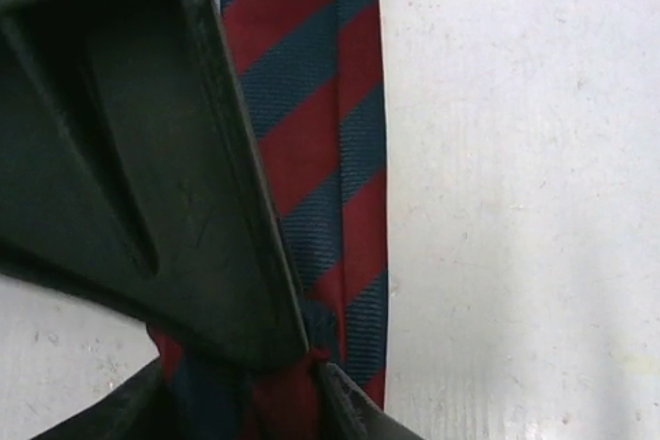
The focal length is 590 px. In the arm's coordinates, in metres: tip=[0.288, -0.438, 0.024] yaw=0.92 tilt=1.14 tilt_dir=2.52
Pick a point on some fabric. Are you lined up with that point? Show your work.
Fabric: pixel (320, 135)
Going straight down, the gripper lands at: (247, 373)
Gap right in the picture ≈ 0.020 m
Gap up in the picture ≈ 0.071 m
Picture right, in the arm's axes = (cos(yaw), sin(yaw)) = (cos(0.92), sin(0.92)) = (0.606, 0.796)
Picture up, in the arm's axes = (-sin(yaw), cos(yaw)) = (-0.796, 0.606)
Move = gap right × picture right + gap up × picture up = 0.020 × (0.606, 0.796) + 0.071 × (-0.796, 0.606) = (-0.044, 0.059) m
Goal = tip + move = (0.288, -0.438) + (-0.044, 0.059) = (0.244, -0.379) m
Length of the move = √((-0.044)² + 0.059²) = 0.074 m
Lined up (within 0.02 m)? 0.074 ≥ 0.02, so no
